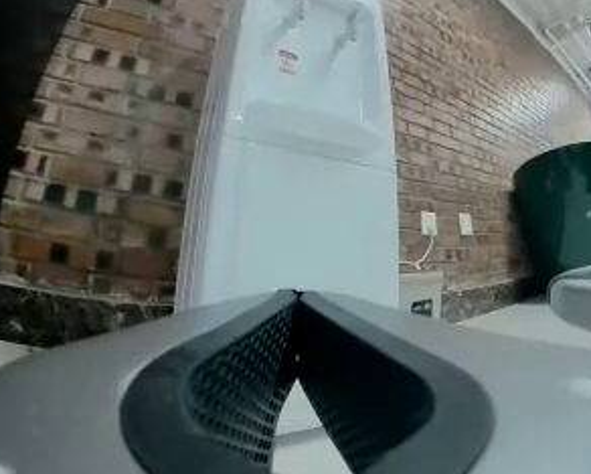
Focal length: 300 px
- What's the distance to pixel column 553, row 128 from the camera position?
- About 2049 millimeters from the camera.
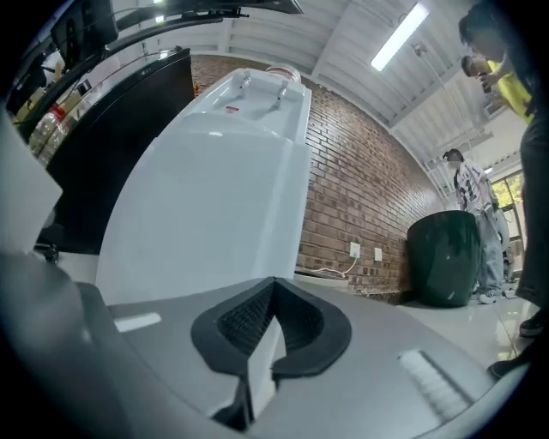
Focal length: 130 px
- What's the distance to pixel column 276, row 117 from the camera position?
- About 297 millimeters from the camera.
